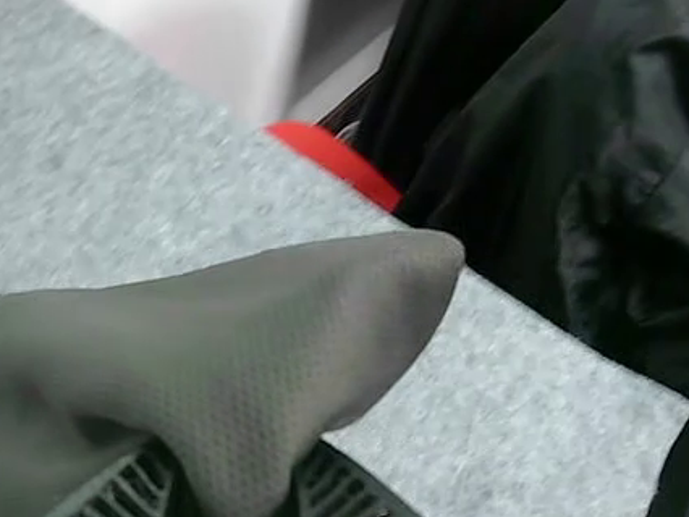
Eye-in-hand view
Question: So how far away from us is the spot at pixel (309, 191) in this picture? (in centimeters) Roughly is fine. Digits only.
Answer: 44

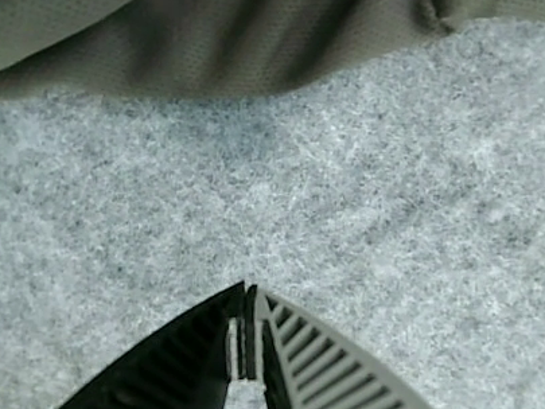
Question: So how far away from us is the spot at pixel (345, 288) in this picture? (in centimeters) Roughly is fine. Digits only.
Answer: 16

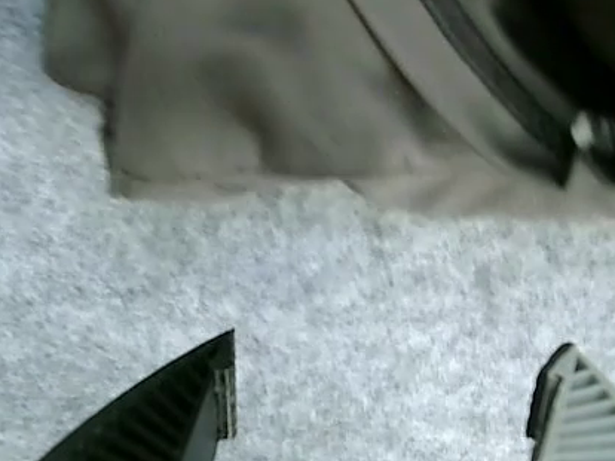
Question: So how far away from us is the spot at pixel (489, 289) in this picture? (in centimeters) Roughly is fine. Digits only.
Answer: 20

